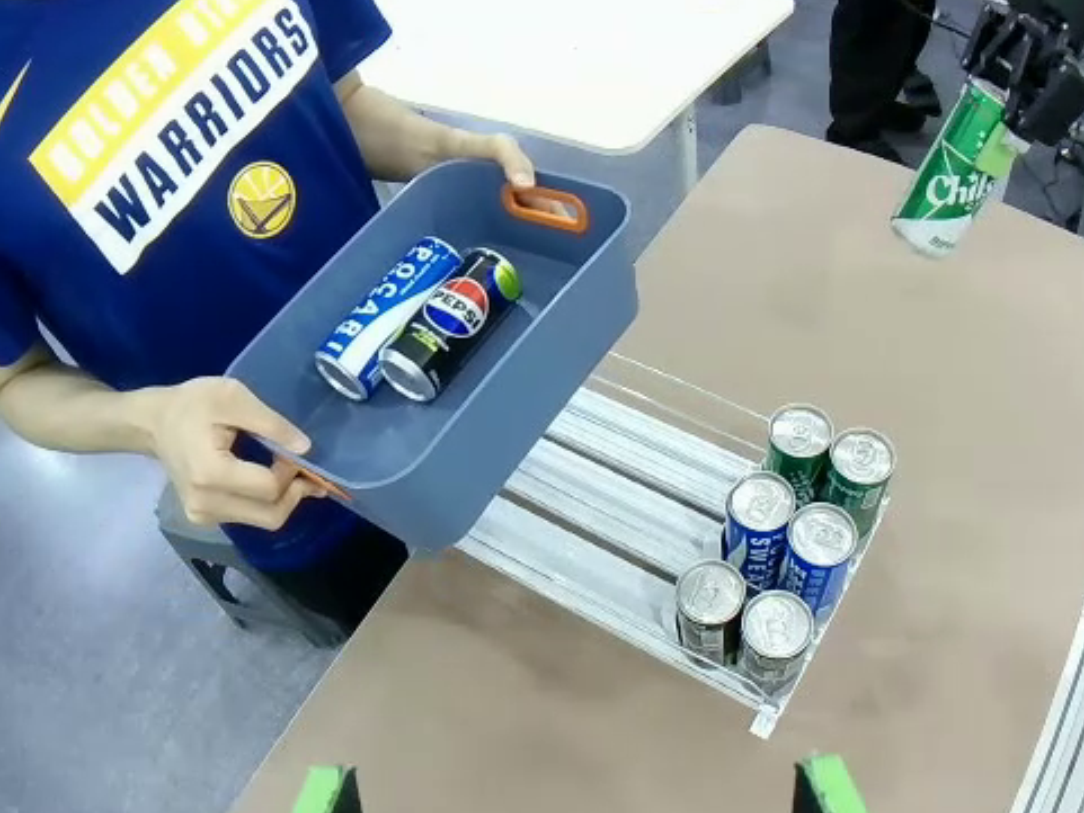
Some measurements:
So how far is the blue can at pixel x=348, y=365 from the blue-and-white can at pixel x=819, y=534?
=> 36.0 cm
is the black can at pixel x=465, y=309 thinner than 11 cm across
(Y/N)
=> Y
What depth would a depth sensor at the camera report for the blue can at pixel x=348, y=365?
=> 55.3 cm
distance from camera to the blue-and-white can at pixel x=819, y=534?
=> 57.6 cm
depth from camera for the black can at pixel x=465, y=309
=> 55.6 cm
